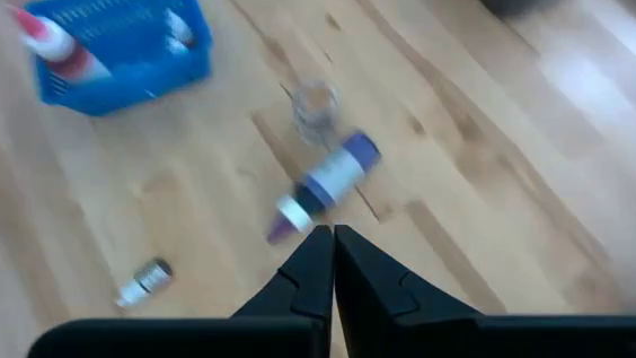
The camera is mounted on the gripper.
Any idea how far the spot at pixel (103, 299) is from the spot at pixel (390, 190)?
A) 0.27 meters
B) 0.41 meters
C) 0.18 meters
A
From the camera's point of view, is the spot at pixel (113, 112) more than 0.82 meters away?
A) Yes
B) No
B
Find which of the spot at pixel (169, 280) and the spot at pixel (108, 337) lies farther from the camera.
A) the spot at pixel (108, 337)
B) the spot at pixel (169, 280)
B
How much is the distance from the spot at pixel (210, 71) to the spot at pixel (108, 337)?
A) 0.26 meters
B) 0.37 meters
B
What's the depth to the spot at pixel (630, 171)?
A) 0.60 meters
B) 0.10 meters
C) 0.19 meters
D) 0.33 meters
D
Is the spot at pixel (210, 71) nearer the camera than the spot at pixel (103, 299), or is it the reverse?
A) the spot at pixel (103, 299)
B) the spot at pixel (210, 71)
A
